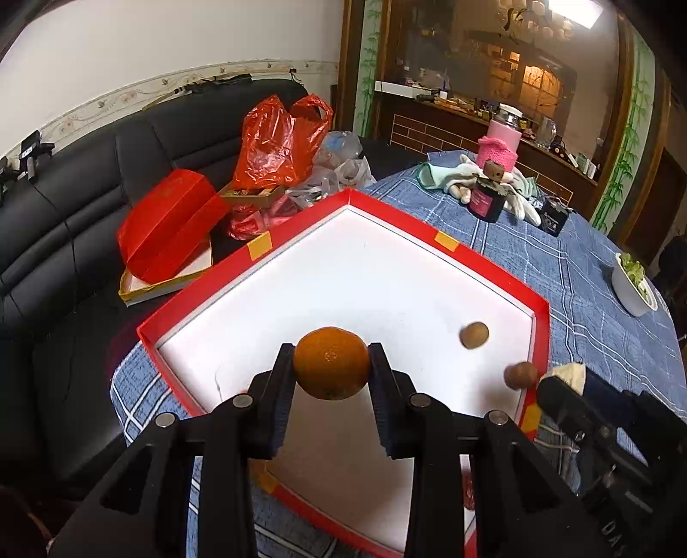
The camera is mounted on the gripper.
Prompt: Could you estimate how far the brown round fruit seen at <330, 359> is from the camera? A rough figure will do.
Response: 4 inches

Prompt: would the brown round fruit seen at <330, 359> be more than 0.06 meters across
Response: nope

